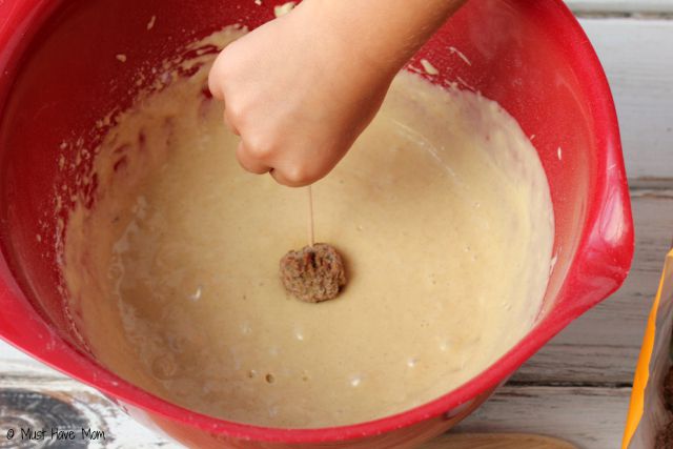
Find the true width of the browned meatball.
1.0 inches.
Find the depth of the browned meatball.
20.8 inches.
